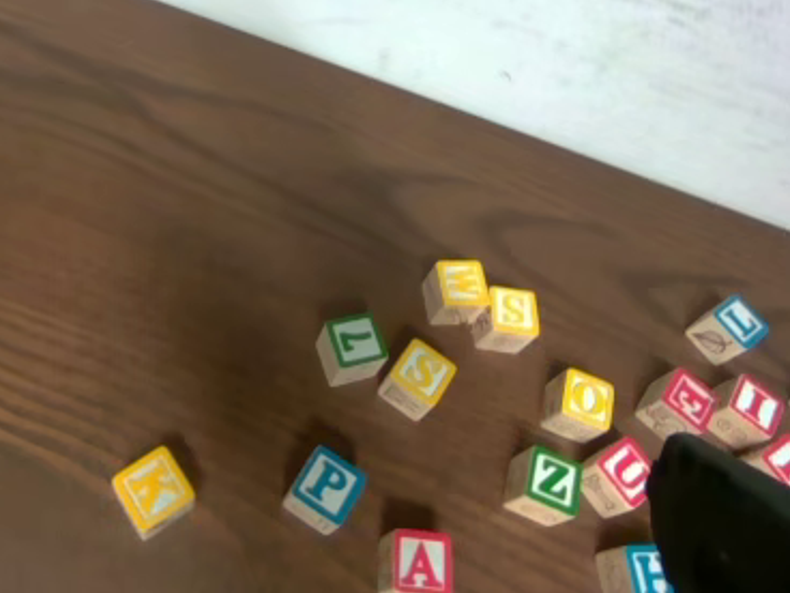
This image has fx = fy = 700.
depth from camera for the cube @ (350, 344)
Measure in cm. 39.7
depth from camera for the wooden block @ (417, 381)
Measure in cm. 39.3
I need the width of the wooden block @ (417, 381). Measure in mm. 30
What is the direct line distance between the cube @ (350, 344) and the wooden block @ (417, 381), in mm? 42
